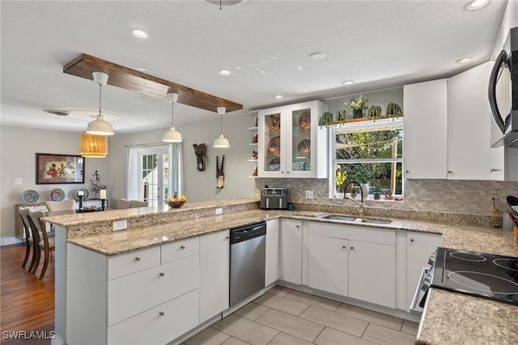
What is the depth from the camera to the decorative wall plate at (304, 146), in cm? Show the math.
Edges: (304, 138), (304, 156)
Actual size across the line of sight ≈ 22.9 cm
Size in pixels = 156 - 138 = 18 px
Focal length ≈ 280 px
Depth = focal length · actual size / size in pixels = 280 · 22.9 / 18 = 356.2 cm
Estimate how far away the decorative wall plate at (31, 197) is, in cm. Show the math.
Edges: (21, 196), (39, 196)
Actual size across the line of sight ≈ 37.8 cm
Size in pixels = 39 - 21 = 18 px
Depth = focal length · actual size / size in pixels = 280 · 37.8 / 18 = 588.0 cm
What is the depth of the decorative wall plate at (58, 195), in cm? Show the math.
Edges: (49, 194), (65, 194)
Actual size across the line of sight ≈ 36.5 cm
Size in pixels = 65 - 49 = 16 px
Depth = focal length · actual size / size in pixels = 280 · 36.5 / 16 = 638.8 cm
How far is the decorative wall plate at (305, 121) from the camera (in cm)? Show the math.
Edges: (306, 110), (306, 129)
Actual size across the line of sight ≈ 24.5 cm
Size in pixels = 129 - 110 = 19 px
Depth = focal length · actual size / size in pixels = 280 · 24.5 / 19 = 361.1 cm
